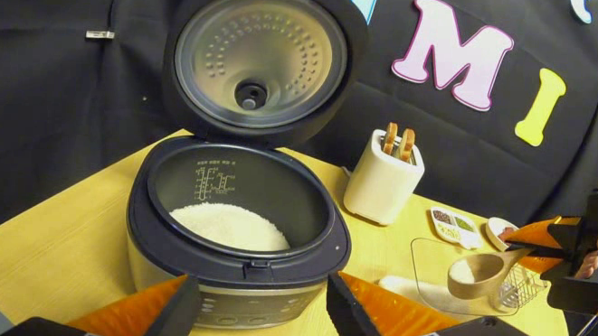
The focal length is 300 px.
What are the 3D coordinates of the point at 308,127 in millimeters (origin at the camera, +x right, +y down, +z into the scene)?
(13, -63, 397)

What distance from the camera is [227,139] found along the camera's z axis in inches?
15.05

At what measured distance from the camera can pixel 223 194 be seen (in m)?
0.419

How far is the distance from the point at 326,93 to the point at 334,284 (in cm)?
29.1

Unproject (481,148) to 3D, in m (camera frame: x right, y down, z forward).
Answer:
(0.608, -0.058, 0.819)

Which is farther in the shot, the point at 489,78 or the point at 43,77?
the point at 489,78

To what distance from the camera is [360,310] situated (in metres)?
0.108

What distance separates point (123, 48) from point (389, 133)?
0.852 m

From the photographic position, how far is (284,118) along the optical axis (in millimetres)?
388

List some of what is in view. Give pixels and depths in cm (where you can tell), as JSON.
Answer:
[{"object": "rice cooker", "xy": [237, 241], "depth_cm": 35.4}, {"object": "wooden spoon", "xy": [481, 273]}, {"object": "white toaster", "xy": [382, 182], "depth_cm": 56.6}, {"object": "clear container", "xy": [441, 268]}, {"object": "wooden table", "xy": [47, 250], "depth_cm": 26.5}]

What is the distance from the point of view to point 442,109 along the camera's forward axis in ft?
2.580

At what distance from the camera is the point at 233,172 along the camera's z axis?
401 mm

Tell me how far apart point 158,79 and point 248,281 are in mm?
833

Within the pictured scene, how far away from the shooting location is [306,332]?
315 mm

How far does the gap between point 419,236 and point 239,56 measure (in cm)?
57.3

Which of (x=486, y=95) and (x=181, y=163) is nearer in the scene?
(x=181, y=163)

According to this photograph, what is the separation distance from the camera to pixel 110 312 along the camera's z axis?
88 millimetres

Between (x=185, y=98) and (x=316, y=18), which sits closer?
(x=316, y=18)
